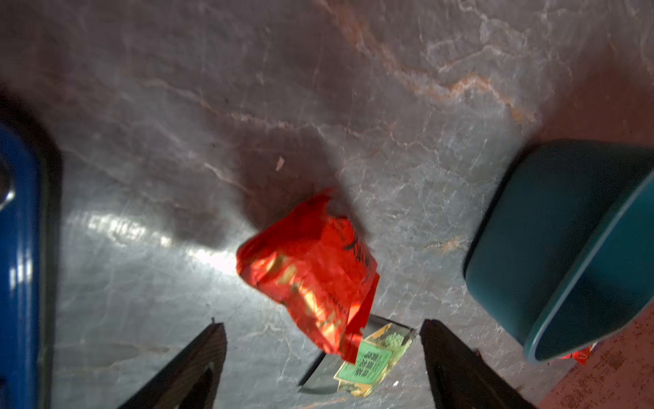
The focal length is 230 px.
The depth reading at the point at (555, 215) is 0.145 m.
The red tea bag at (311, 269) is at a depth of 0.093 m.
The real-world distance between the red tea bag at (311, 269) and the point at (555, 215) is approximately 0.161 m.
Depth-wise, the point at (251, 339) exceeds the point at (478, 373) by 0.083 m.
